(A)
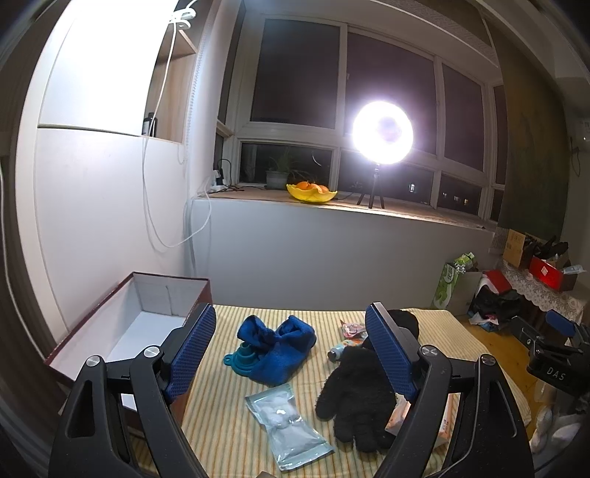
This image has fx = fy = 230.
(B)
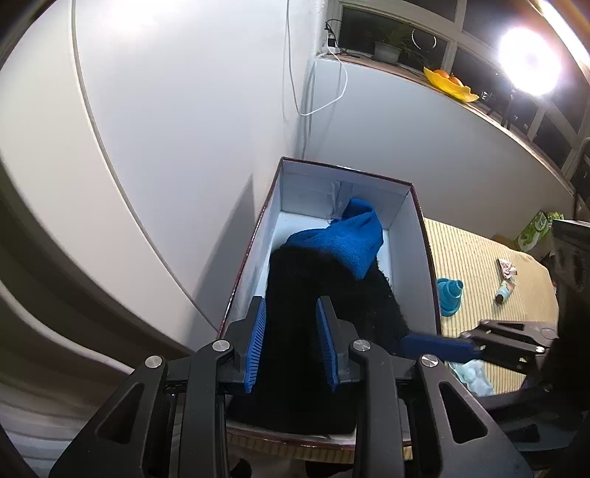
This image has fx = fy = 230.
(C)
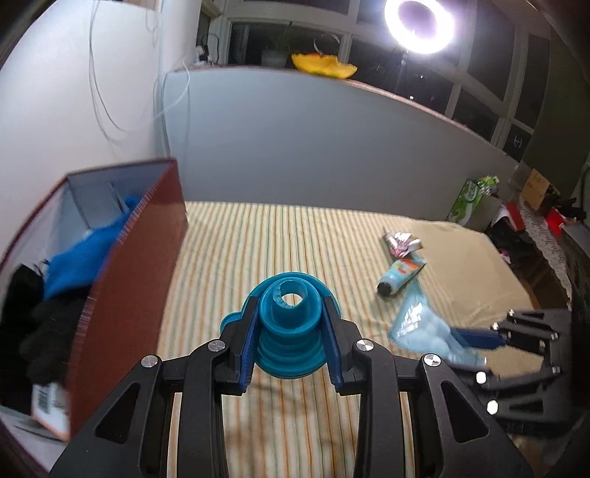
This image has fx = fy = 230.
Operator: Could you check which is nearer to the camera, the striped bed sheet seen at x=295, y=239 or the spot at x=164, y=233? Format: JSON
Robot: {"result": "spot at x=164, y=233"}
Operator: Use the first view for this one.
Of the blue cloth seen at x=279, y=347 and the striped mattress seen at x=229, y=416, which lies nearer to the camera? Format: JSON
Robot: {"result": "striped mattress"}
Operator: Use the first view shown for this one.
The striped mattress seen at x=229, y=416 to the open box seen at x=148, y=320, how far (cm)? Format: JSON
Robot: {"result_cm": 28.2}
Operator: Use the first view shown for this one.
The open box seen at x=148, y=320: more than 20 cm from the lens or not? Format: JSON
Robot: {"result": true}
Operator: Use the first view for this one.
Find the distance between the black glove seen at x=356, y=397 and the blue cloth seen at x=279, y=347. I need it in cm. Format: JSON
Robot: {"result_cm": 14.4}
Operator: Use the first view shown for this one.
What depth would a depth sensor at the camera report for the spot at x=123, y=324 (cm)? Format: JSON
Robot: {"result_cm": 33.4}
